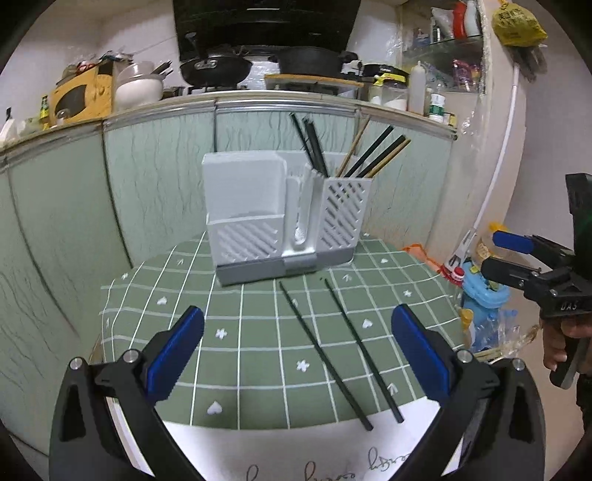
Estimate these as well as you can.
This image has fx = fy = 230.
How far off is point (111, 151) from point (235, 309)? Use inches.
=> 30.4
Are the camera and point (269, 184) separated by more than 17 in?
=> Nope.
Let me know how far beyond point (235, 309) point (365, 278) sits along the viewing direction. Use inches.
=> 3.1
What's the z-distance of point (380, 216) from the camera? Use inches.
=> 32.6
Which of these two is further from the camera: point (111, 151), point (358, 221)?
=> point (111, 151)
